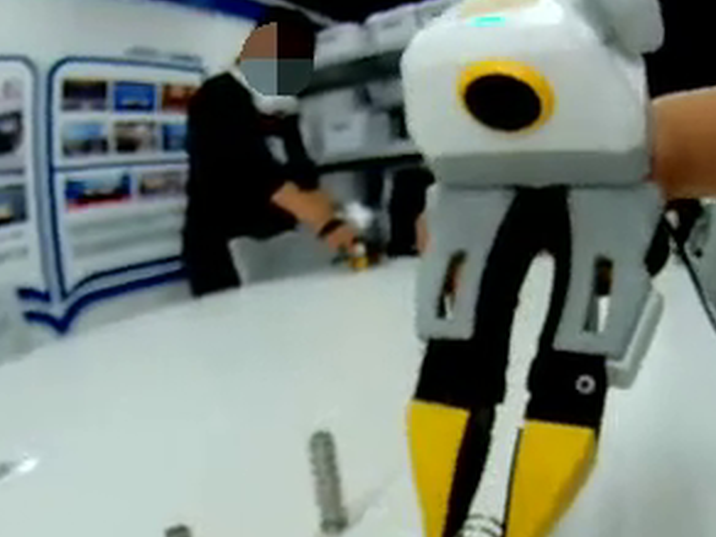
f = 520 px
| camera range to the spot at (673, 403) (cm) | 38.8 |
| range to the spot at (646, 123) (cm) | 13.9 |
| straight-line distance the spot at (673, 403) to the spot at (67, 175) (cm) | 236.3 |
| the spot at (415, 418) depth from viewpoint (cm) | 15.3 |
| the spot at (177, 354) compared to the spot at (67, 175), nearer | spot at (177, 354) |
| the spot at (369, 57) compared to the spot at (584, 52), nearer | spot at (584, 52) |
